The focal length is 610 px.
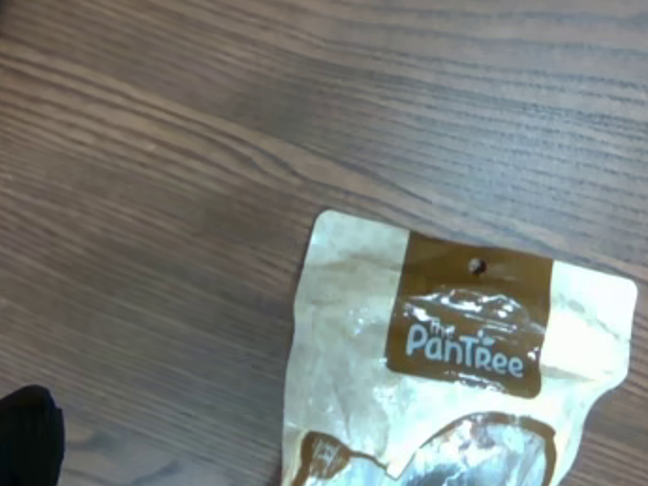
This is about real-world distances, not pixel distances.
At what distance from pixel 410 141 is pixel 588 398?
0.14 m

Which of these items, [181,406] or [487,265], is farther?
[181,406]

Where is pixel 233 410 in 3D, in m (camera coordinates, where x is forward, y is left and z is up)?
(0.301, 0.042, -0.079)

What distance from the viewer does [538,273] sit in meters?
0.28

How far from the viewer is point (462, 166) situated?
28.2 centimetres

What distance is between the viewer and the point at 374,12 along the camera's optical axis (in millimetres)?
279

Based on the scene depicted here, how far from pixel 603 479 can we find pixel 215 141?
0.810 feet

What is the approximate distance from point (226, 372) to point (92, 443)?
0.07 m

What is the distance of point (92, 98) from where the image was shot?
0.961 ft

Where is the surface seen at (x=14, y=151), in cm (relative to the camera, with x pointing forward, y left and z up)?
(29.8, 14.6, 4.4)

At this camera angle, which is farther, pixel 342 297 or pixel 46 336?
pixel 46 336

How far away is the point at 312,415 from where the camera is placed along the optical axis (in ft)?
0.93

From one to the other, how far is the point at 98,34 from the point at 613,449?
1.033 ft

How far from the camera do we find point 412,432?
270 mm

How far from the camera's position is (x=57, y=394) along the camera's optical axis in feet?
1.01

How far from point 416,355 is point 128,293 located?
0.456 ft

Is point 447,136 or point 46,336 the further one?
point 46,336

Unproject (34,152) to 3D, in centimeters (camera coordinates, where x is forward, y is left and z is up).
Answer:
(29.7, 13.6, 4.3)

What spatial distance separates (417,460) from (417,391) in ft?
0.11

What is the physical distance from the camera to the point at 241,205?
292mm

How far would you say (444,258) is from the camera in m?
0.28
